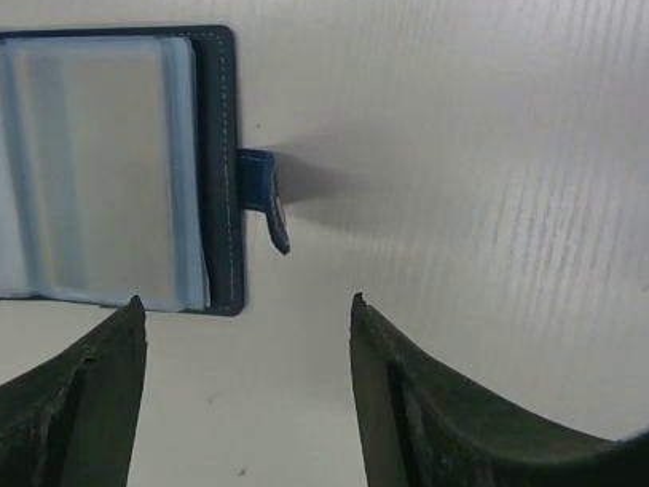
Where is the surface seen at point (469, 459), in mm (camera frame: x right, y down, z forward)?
(14, 21, 64)

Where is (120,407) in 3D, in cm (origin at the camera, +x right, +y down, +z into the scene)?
(-4.0, 3.2, 12.0)

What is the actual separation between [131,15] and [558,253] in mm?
163

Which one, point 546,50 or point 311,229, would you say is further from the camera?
point 311,229

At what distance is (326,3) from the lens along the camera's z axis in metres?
0.20

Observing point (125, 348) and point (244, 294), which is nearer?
point (125, 348)

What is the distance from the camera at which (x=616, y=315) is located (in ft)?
0.71

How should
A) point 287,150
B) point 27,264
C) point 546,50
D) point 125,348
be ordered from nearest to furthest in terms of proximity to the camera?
point 125,348 < point 546,50 < point 287,150 < point 27,264

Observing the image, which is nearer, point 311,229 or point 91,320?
point 311,229

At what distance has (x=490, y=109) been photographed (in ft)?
0.66

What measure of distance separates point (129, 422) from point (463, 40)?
0.15m

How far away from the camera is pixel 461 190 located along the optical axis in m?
0.21

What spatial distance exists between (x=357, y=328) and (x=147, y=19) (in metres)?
0.13

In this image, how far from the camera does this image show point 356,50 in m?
0.20

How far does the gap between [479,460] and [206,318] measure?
0.19m

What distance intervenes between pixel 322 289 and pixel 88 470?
0.14 meters

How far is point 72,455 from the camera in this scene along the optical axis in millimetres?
92

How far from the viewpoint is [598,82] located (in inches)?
7.62

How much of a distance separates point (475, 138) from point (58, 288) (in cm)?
16.3

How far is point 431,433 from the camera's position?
3.09 inches

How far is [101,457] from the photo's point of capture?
106 millimetres

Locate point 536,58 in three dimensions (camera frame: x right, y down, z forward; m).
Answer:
(0.064, -0.056, 0.194)

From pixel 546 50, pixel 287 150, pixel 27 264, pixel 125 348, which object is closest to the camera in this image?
pixel 125 348
